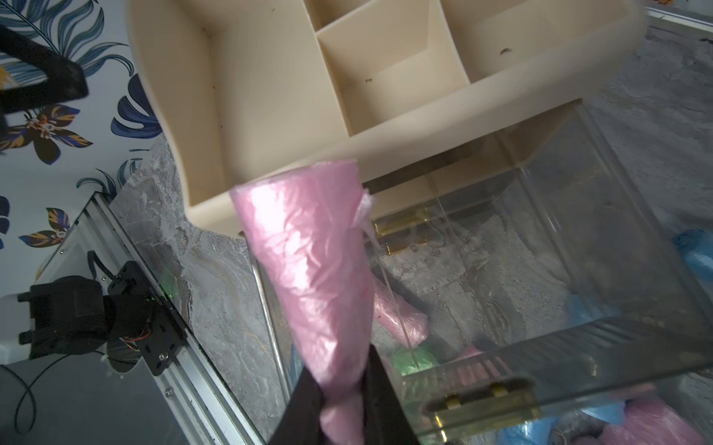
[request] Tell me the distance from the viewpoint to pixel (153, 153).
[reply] 52.1 cm
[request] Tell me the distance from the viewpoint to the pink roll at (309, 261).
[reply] 6.8 cm
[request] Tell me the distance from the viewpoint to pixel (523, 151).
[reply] 16.7 cm
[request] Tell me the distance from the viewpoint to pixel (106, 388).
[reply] 42.2 cm
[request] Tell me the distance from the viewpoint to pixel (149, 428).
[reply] 38.4 cm
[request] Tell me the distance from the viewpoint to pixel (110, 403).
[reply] 41.4 cm
